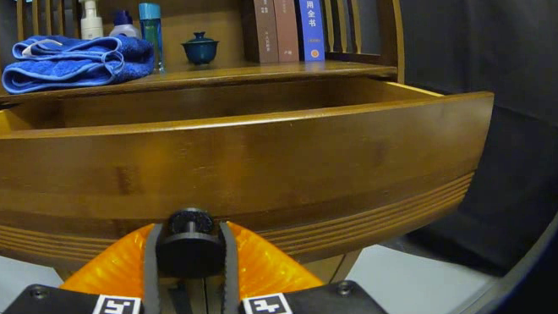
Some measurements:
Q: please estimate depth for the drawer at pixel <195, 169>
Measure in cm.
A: 14.5 cm.
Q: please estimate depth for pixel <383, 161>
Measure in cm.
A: 18.5 cm.
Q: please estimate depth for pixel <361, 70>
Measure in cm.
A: 31.3 cm.
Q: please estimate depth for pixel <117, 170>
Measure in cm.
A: 13.3 cm.
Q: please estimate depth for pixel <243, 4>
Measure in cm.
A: 47.9 cm.
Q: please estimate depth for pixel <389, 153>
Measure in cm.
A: 18.4 cm.
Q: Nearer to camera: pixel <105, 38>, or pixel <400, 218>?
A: Pixel <400, 218>.
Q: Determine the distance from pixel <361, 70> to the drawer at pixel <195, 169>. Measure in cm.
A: 25.5 cm.
